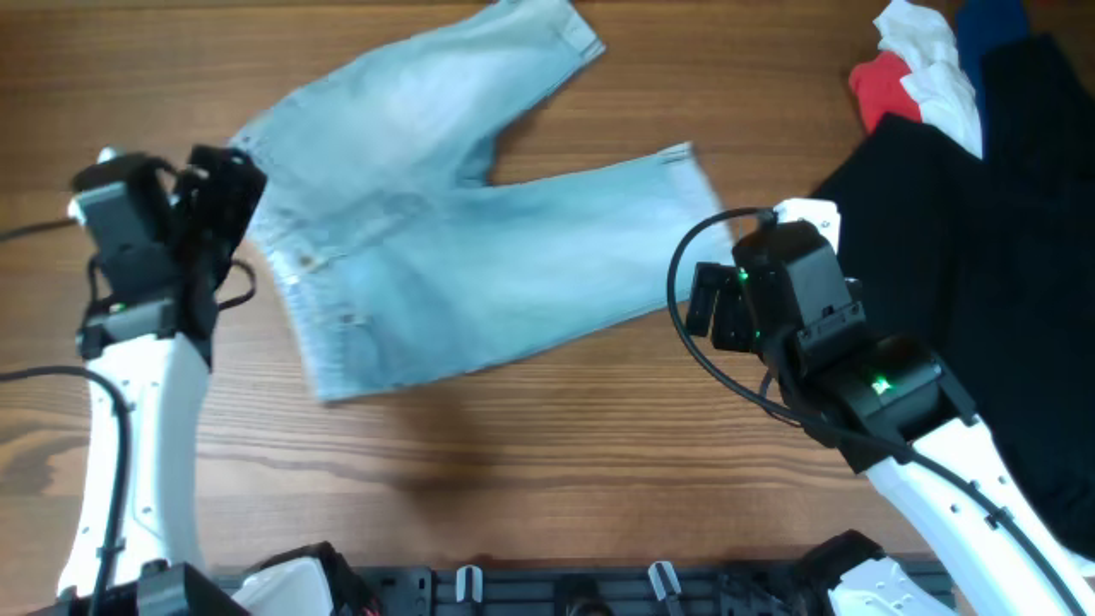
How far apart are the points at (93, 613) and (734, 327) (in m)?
0.48
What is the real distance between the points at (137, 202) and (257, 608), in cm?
30.1
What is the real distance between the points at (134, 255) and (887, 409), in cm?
52.4
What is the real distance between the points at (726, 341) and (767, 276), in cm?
13.9
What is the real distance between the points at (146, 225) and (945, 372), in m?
0.55
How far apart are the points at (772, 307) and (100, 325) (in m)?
0.46
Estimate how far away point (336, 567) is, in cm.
70.0
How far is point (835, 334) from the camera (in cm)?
51.9
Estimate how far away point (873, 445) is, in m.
0.47
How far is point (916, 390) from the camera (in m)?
0.47
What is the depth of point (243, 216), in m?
0.69
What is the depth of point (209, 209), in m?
0.69
